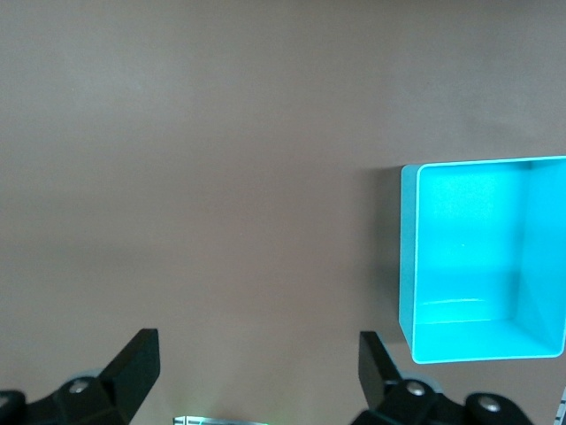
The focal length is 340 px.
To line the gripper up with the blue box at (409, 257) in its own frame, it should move 9 in to the right and 2 in down.
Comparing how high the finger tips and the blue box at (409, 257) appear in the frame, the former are lower.
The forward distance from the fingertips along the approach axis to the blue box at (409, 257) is 15 in.
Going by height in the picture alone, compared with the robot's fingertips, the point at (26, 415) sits lower.
